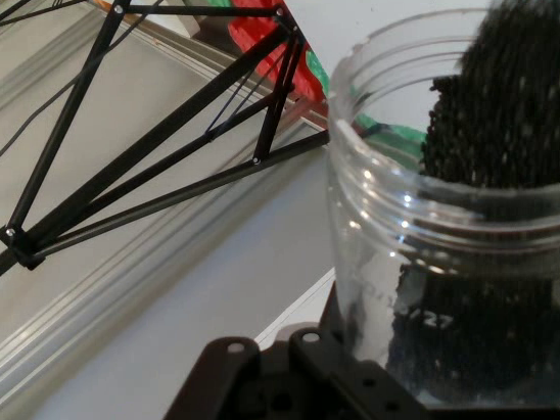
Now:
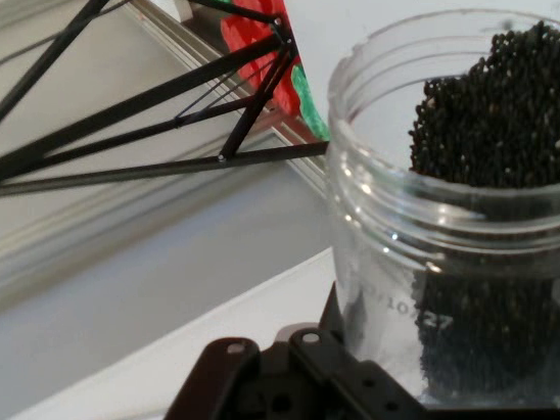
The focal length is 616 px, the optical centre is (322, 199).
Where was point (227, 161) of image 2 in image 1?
[263, 163]
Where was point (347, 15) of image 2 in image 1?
out of view
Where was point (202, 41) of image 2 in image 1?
[215, 49]
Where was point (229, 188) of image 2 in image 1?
[274, 187]
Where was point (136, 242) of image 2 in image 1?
[199, 260]
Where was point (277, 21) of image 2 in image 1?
[279, 12]
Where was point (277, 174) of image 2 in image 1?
[318, 161]
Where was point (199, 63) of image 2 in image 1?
[217, 72]
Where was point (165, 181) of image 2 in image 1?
[211, 195]
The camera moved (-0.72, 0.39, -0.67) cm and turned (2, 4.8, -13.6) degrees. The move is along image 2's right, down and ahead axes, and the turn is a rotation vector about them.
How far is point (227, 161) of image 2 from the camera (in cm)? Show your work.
Same point in image 1: (263, 163)
Lens distortion: small
Without the rotation = (263, 163) rotated by (-2, -4.8, 13.6) degrees = (219, 165)
Shift in x = 219 − 227 = -8 px, too small to triangulate
Depth by eye ≈ 71.1 cm
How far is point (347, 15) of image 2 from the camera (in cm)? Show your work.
Same point in image 1: out of view, so can't triangulate
Depth by eye ≈ 53.6 cm
